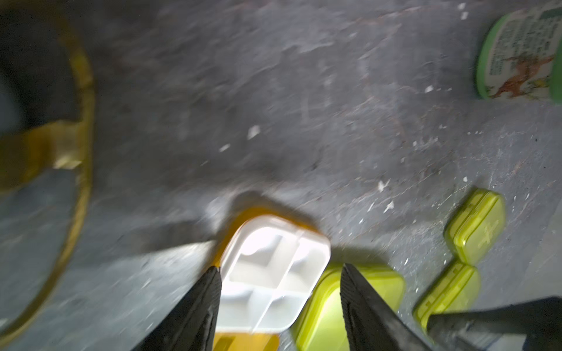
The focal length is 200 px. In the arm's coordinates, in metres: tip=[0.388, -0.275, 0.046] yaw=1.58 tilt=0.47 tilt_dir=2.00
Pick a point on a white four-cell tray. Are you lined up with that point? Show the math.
White four-cell tray: pixel (276, 256)
Spot straight below the gripper: (267, 255)
Offset right in the picture ≈ 0.005 m
Offset up in the picture ≈ -0.001 m
Picture right, in the arm's axes = (cos(yaw), sin(yaw)) = (cos(1.58), sin(1.58)) = (-0.009, 1.000)
Picture up, in the arm's axes = (-sin(yaw), cos(yaw)) = (-1.000, -0.009)
Move = offset right × picture right + offset up × picture up = 0.005 × (-0.009, 1.000) + (-0.001) × (-1.000, -0.009) = (0.001, 0.005) m
Goal = tip + move = (0.388, -0.275) + (0.001, 0.005) = (0.389, -0.270) m
Distance to move = √(0.001² + 0.005²) = 0.005 m
Lined up (within 0.02 m)? 0.005 < 0.02, so yes
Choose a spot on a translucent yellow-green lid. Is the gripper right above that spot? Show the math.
Translucent yellow-green lid: pixel (475, 228)
Spot straight below the gripper: (267, 255)
Offset right in the picture ≈ 0.220 m
Offset up in the picture ≈ -0.038 m, ignoring height (the point only appears above the landing spot because of the viewpoint)
Picture right, in the arm's axes = (cos(yaw), sin(yaw)) = (cos(1.58), sin(1.58)) = (-0.009, 1.000)
Picture up, in the arm's axes = (-sin(yaw), cos(yaw)) = (-1.000, -0.009)
Move = offset right × picture right + offset up × picture up = 0.220 × (-0.009, 1.000) + (-0.038) × (-1.000, -0.009) = (0.036, 0.220) m
Goal = tip + move = (0.388, -0.275) + (0.036, 0.220) = (0.424, -0.055) m
Distance to move = √(0.036² + 0.220²) = 0.223 m
Lined up (within 0.02 m)? 0.223 ≥ 0.02, so no
